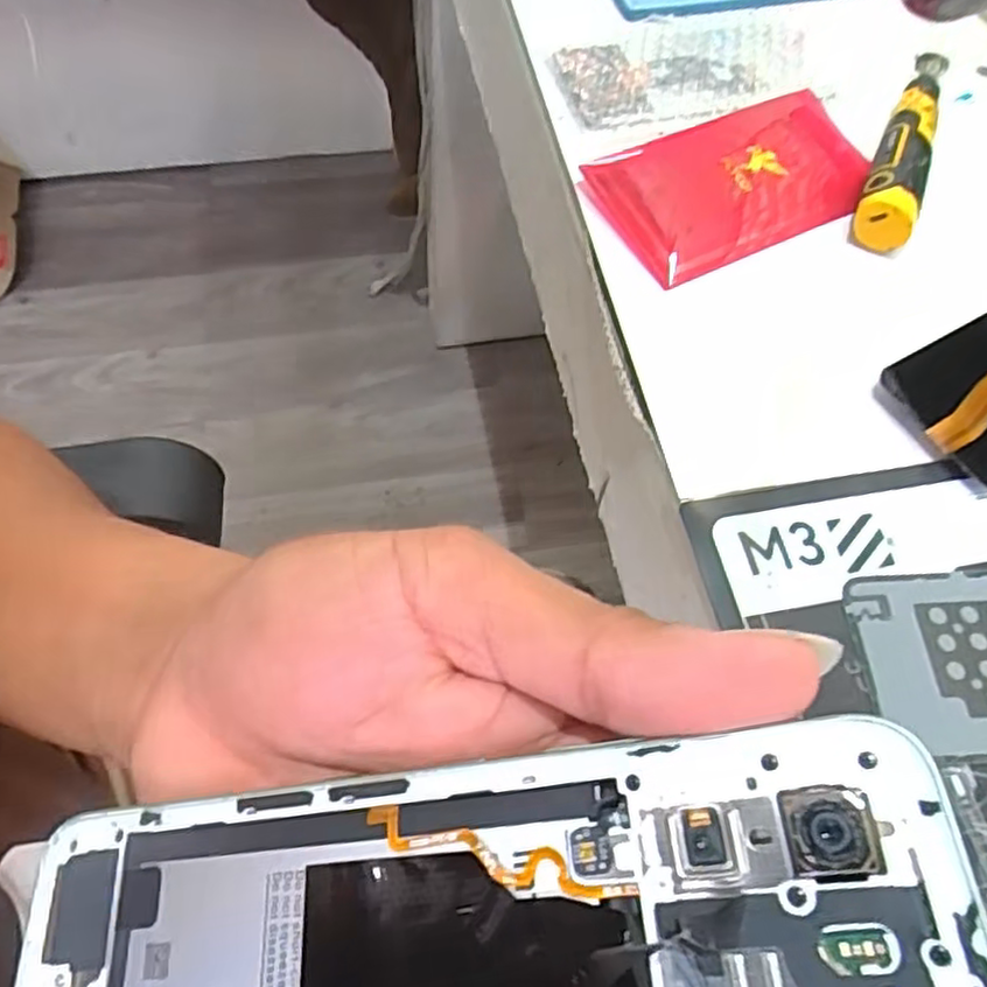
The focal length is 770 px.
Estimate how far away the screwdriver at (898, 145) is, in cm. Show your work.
Opposite edges: (941, 55), (873, 253)
True size across the line of sight ~ 11.6 cm
Size in the image = sqrt((941 - 873)**2 + (253 - 55)**2) = 209 px
Distance from the camera = focal length * true size / size in the image = 770 * 11.6 / 209 = 42.7 cm
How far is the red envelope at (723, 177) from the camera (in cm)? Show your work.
Opposite edges: (613, 233), (846, 139)
True size across the line of sight ~ 13.6 cm
Size in the image = sqrt((846 - 613)**2 + (233 - 139)**2) = 251 px
Distance from the camera = focal length * true size / size in the image = 770 * 13.6 / 251 = 41.7 cm
